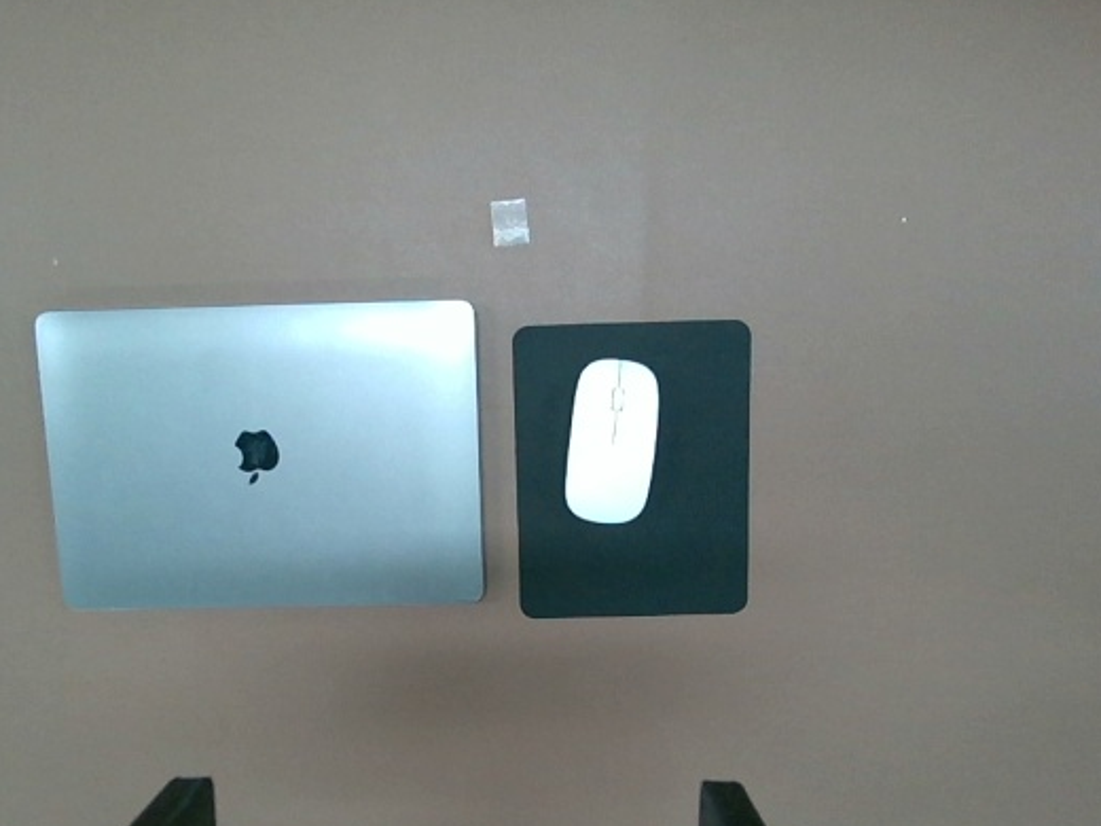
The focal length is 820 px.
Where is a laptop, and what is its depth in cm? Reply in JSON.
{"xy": [280, 454], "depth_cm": 56.6}
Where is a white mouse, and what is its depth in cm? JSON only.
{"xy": [615, 422], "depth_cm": 56.9}
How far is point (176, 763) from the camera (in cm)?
61.3
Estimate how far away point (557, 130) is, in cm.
54.2
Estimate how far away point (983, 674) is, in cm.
59.3
